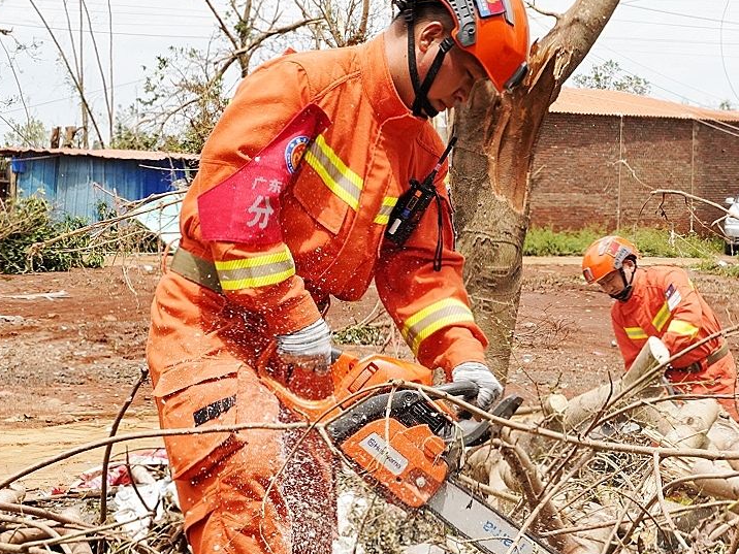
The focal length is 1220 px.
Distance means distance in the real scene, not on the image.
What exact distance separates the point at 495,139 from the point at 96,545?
2368 millimetres

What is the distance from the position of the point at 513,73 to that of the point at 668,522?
1408 mm

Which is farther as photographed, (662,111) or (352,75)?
(662,111)

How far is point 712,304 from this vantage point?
15.7 metres

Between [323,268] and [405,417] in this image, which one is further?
[323,268]

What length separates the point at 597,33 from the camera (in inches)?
205

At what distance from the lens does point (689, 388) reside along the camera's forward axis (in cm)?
538

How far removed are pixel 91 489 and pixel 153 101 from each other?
51.1 feet

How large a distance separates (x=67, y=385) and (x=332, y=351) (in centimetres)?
805

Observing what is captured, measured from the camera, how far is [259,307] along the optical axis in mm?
3134

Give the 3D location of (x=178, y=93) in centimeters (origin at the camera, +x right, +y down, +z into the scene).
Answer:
(-210, -202, 1359)

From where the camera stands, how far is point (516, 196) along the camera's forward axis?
5.09 m

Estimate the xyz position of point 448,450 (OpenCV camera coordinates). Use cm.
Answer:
(19, 41, 286)

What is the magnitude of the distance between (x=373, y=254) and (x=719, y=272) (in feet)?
58.8

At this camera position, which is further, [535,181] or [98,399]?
[98,399]

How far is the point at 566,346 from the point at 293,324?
32.7 feet

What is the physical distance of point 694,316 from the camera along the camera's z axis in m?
5.96

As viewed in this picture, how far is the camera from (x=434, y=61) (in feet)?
10.8

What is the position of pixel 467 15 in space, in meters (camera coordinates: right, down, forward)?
(0.26, -0.69, 3.23)

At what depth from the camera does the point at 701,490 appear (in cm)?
328

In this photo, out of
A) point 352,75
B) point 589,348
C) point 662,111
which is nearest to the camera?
point 352,75

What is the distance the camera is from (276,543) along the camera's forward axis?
3.09 metres

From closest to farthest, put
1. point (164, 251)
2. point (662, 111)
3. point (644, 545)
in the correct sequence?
point (644, 545) < point (164, 251) < point (662, 111)
